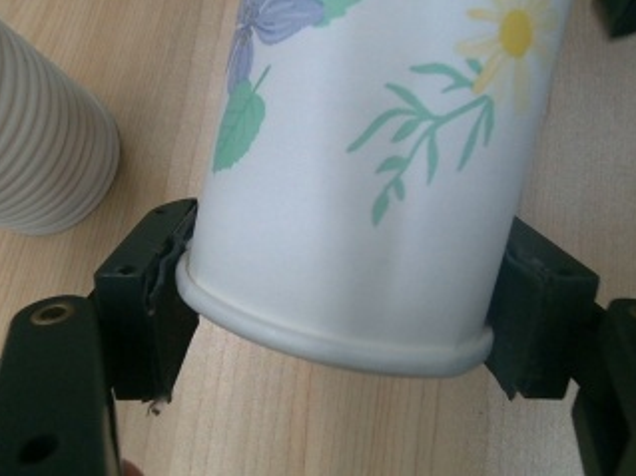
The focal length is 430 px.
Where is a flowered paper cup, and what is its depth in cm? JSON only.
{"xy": [387, 90], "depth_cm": 5.8}
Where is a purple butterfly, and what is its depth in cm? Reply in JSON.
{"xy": [286, 20], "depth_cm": 6.2}
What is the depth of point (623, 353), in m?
0.062
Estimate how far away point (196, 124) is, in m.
0.198
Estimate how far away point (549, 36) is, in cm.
6.4
